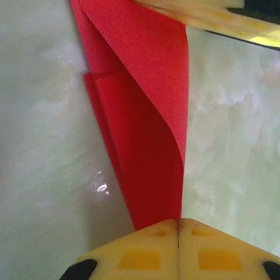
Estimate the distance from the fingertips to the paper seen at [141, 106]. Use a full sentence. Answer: The distance separating the paper seen at [141, 106] from the fingertips is 0.041 m.
